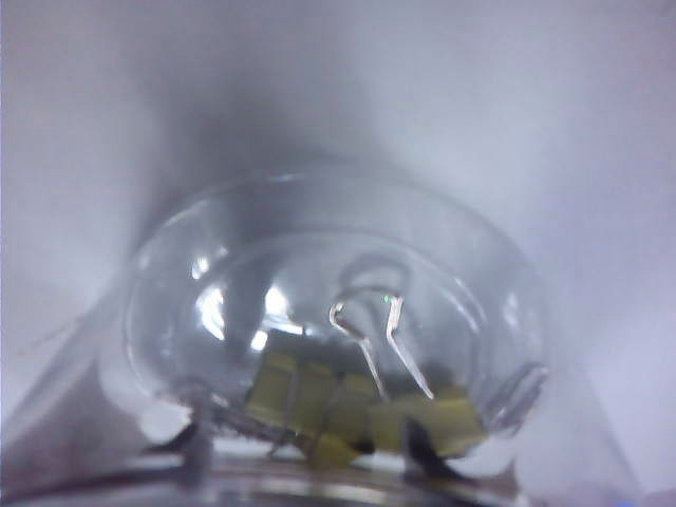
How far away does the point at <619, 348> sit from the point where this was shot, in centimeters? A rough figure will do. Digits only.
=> 10
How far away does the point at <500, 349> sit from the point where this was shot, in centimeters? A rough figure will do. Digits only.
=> 11
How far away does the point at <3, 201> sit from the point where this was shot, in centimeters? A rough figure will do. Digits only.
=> 9
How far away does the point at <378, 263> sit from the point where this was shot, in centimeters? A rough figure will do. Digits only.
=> 10
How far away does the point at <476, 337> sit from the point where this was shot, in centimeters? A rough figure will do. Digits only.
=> 10
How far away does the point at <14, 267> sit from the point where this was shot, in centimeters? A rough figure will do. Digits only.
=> 10
